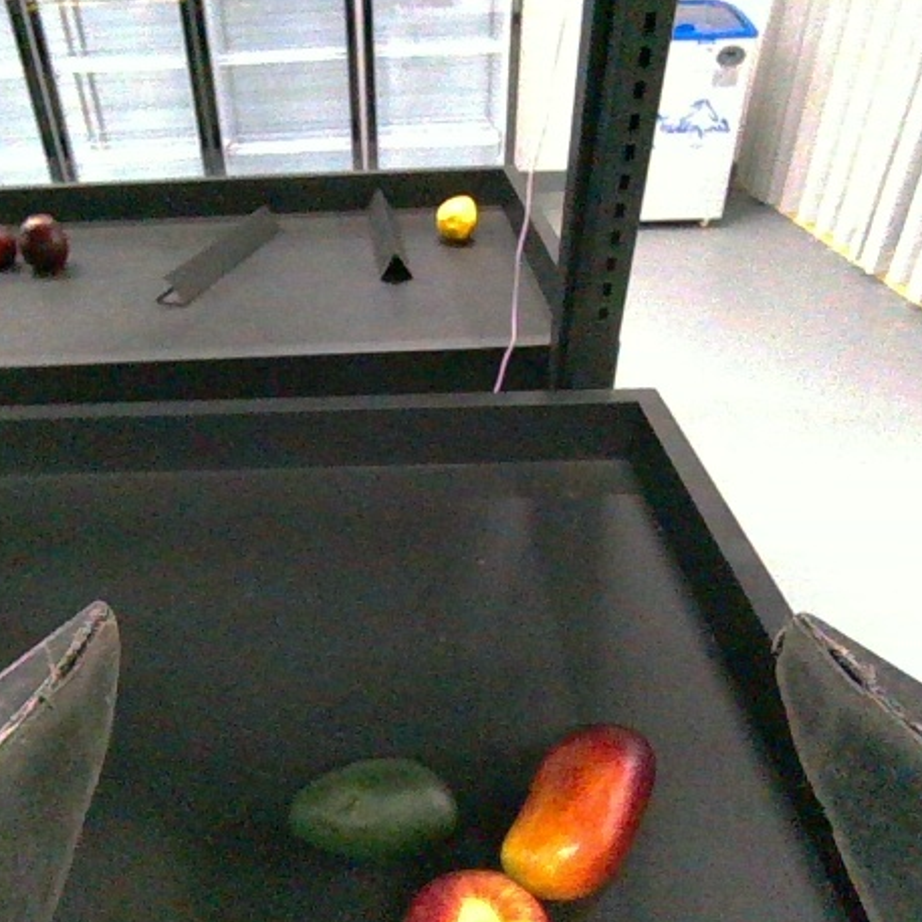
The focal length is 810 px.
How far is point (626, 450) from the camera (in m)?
0.838
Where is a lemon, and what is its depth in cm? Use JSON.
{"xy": [454, 220], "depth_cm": 134.2}
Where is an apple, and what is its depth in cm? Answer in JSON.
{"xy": [477, 900], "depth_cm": 40.4}
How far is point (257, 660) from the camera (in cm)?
62.1
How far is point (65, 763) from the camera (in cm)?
8.5
